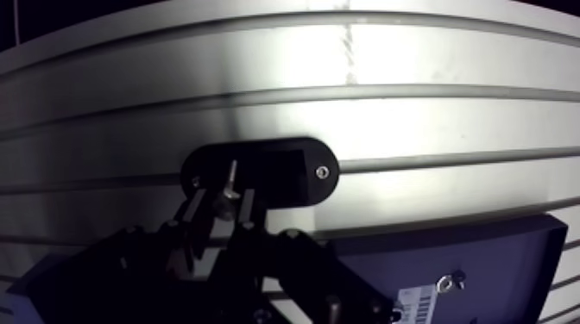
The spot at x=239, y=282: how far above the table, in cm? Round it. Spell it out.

Thirteen centimetres.

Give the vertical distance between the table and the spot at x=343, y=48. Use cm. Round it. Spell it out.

Zero centimetres.

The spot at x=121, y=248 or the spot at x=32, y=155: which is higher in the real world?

The spot at x=121, y=248.

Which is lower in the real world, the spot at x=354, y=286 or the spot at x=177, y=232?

The spot at x=177, y=232.

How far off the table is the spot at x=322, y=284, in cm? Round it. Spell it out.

Twelve centimetres.

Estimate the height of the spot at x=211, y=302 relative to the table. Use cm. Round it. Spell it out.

Fourteen centimetres.

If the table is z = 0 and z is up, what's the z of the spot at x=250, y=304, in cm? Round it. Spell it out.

Fourteen centimetres.

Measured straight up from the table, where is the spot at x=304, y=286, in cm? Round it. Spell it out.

Eleven centimetres.

